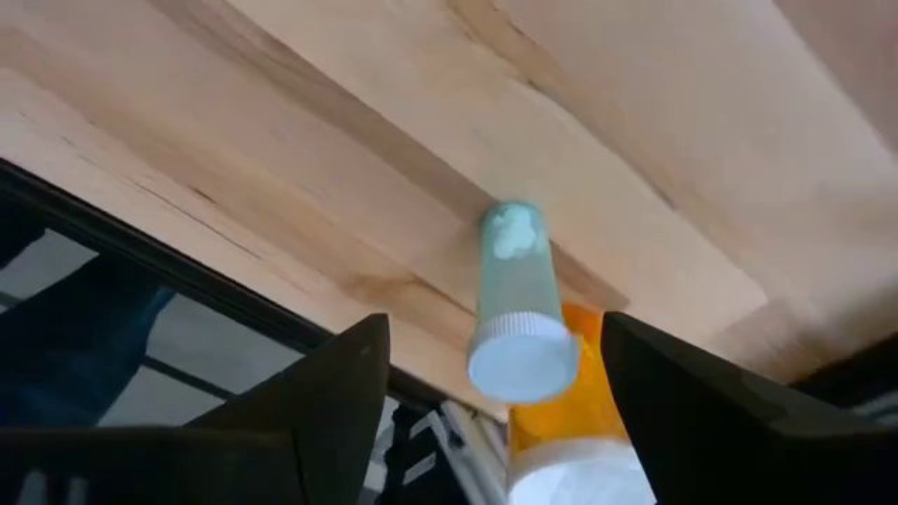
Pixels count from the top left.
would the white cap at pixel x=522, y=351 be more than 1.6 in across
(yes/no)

No.

